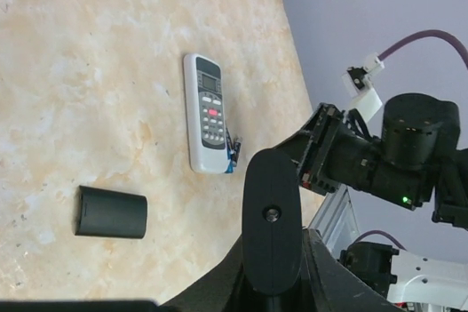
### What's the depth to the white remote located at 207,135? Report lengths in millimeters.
428 millimeters

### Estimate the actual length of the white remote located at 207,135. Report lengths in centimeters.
13.1 centimeters

